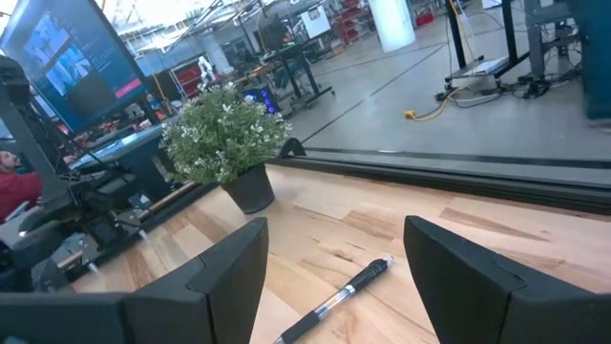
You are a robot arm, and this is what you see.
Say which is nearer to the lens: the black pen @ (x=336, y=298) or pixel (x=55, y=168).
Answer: That's the black pen @ (x=336, y=298).
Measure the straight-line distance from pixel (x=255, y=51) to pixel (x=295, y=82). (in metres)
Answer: Estimated: 0.762 metres.
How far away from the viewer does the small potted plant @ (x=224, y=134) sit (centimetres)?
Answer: The camera is 47.1 centimetres from the small potted plant @ (x=224, y=134).
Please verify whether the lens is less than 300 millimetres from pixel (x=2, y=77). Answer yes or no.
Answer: No
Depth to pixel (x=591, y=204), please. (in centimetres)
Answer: Its depth is about 27.1 centimetres.
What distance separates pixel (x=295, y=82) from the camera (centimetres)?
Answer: 489.5 centimetres.
